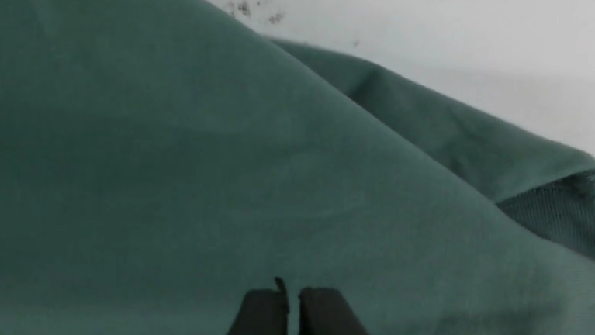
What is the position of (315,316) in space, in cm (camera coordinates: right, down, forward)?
(0.3, 2.2, 10.3)

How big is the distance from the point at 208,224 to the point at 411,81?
0.252 ft

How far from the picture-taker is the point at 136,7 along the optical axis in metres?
0.212

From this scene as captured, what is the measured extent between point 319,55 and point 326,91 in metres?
0.011

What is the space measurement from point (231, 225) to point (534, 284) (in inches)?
3.64

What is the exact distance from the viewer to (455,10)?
0.655 feet

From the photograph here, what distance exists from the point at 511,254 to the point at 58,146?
0.472 ft

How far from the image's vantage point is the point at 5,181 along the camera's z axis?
0.225 meters

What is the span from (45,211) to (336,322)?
5.98 inches

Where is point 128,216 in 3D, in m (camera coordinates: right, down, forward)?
(-0.054, 0.016, 0.224)

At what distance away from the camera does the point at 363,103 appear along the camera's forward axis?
8.39 inches

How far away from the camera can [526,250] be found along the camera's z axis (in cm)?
21.1

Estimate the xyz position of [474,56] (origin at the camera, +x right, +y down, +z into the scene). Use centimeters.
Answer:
(5.0, -3.1, 20.0)

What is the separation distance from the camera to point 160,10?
212 millimetres

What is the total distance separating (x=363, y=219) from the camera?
0.217 m

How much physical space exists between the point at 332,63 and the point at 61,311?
0.119 metres

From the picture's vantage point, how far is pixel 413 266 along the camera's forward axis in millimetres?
217

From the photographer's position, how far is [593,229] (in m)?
0.211
